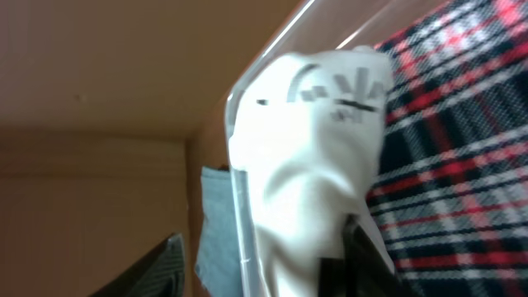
the blue cloth @ <217, 268> is the destination; in depth from the camera, the plaid cloth @ <448, 197> goes farther
The way the blue cloth @ <217, 268> must go, vertically in the frame, to land at the container @ <328, 25> is up.
direction to move the container @ <328, 25> to reach the blue cloth @ <217, 268>, left or right: left
In terms of distance from the viewer, the plaid cloth @ <448, 197> is, compared with the container @ <328, 25>, closer.
Considering only the image's vertical axis, the way the plaid cloth @ <448, 197> lies from the blue cloth @ <217, 268> is up.
To place the plaid cloth @ <448, 197> at the blue cloth @ <217, 268>, the robot would have to move it horizontally to the left in the image.
